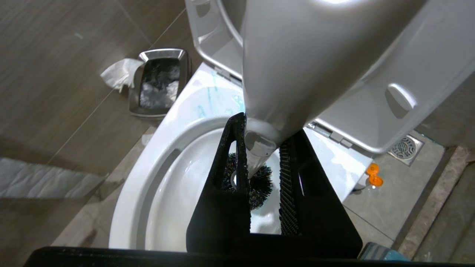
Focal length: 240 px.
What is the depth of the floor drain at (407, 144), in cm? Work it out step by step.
Real span ≈ 9.7 cm
Edges: (398, 159), (413, 136)
Apparent span = √((413 - 398)² + (159 - 136)²) = 27 px
Distance = focal length · real span / apparent span = 240 · 9.7 / 27 = 86.2 cm
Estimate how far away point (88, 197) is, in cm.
94.0
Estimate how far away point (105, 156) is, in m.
0.897
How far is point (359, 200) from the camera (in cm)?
78.3
